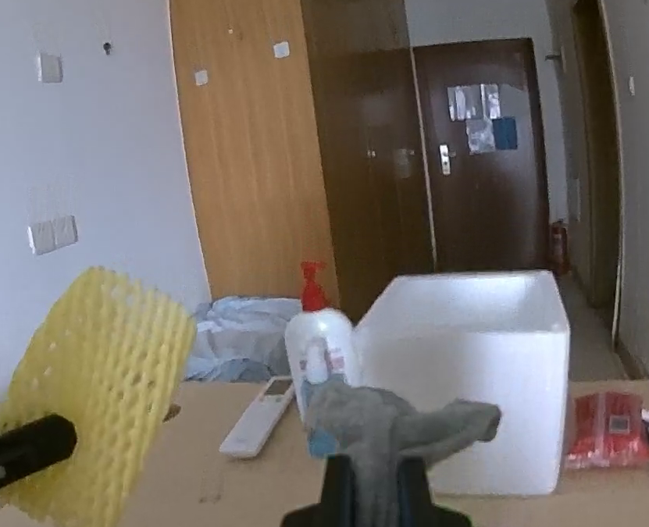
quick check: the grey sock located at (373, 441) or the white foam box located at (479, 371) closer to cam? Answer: The grey sock.
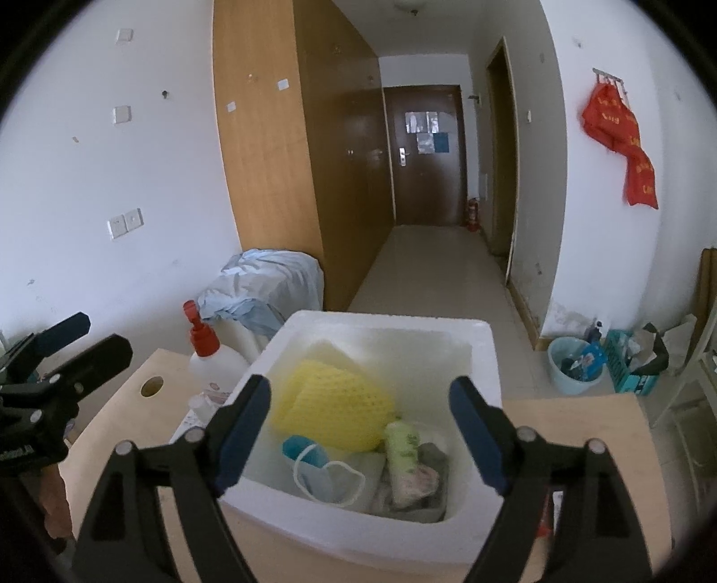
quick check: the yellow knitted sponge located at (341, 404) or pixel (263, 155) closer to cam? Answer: The yellow knitted sponge located at (341, 404).
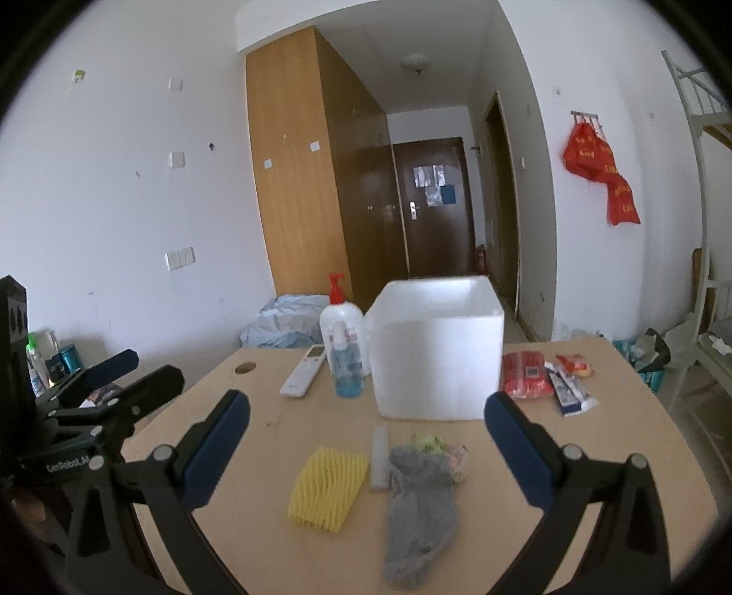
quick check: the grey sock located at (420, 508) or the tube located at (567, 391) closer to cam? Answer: The grey sock.
